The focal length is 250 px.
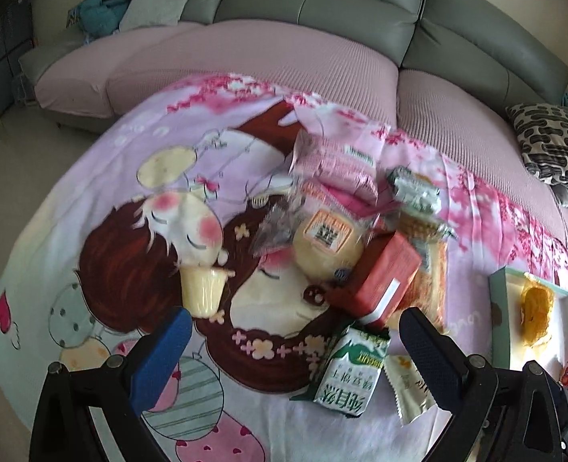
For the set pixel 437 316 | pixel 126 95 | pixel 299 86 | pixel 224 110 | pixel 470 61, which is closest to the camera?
pixel 437 316

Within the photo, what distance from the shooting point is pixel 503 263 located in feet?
0.787

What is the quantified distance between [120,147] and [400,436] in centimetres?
43.0

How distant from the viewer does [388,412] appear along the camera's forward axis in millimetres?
150

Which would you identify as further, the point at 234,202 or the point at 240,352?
the point at 234,202

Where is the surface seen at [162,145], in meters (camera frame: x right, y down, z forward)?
(-0.144, -0.101, 0.254)

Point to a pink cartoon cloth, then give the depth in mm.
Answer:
[106, 219], 200 mm

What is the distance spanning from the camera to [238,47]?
0.481 meters

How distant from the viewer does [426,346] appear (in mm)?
79

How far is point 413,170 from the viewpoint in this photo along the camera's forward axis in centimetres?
29.5

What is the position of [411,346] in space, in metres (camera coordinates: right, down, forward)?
(0.057, 0.052, 0.091)

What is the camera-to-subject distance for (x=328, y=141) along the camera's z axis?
0.237 m

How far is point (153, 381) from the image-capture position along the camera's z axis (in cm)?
6.8

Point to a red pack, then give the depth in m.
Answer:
(383, 280), 0.167 m

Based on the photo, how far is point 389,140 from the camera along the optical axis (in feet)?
1.048

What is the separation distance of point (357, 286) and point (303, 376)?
81 millimetres

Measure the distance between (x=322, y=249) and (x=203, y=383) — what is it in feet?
0.448

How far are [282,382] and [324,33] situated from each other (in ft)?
3.051

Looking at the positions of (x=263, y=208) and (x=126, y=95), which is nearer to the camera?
(x=263, y=208)
